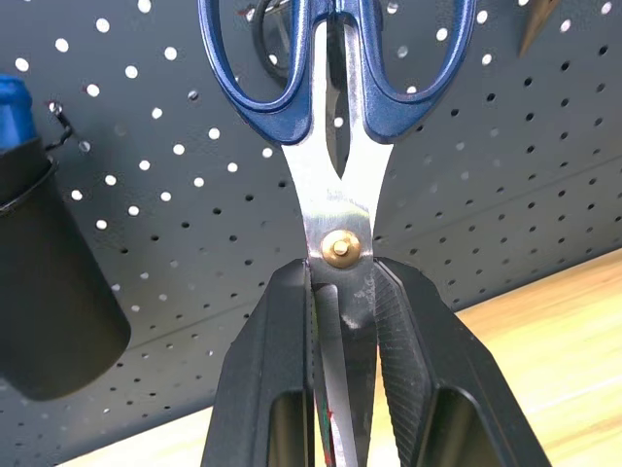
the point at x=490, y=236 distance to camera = 11 inches
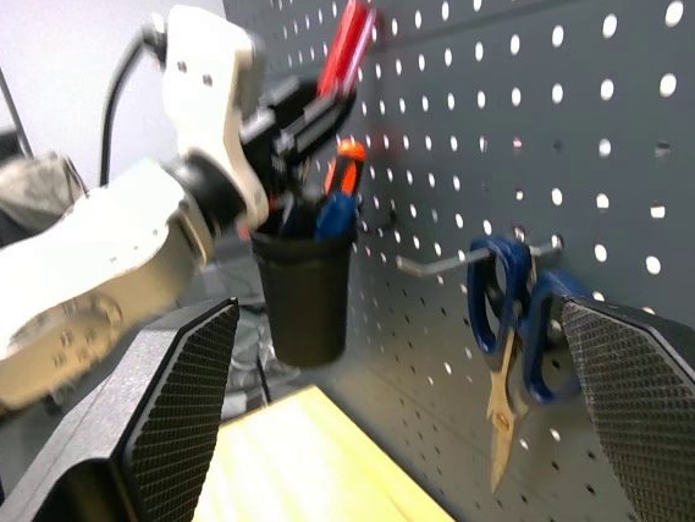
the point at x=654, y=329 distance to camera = 3 inches
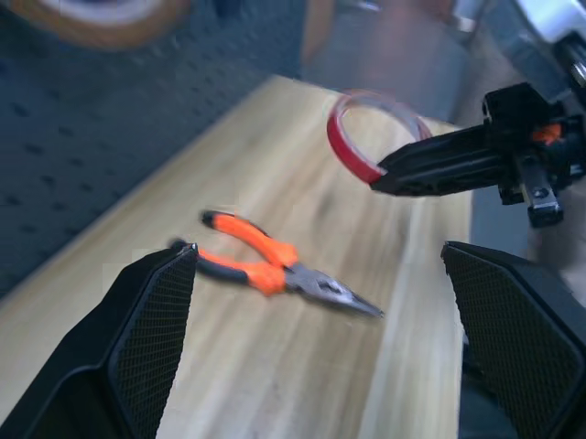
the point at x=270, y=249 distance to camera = 11 inches
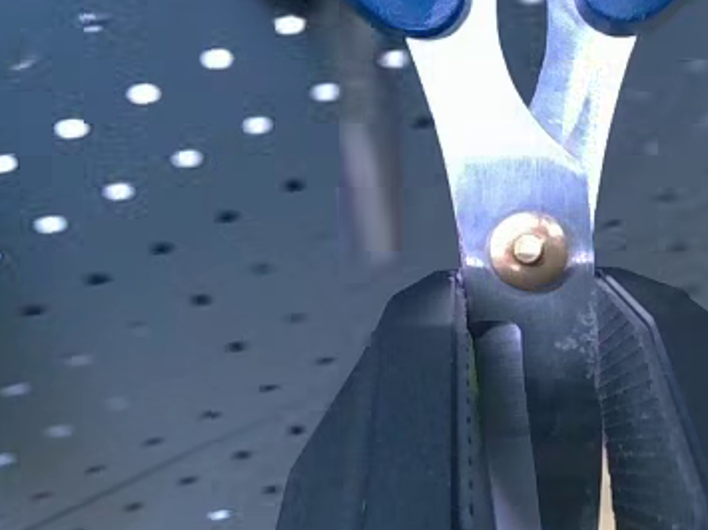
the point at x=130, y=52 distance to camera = 9 inches
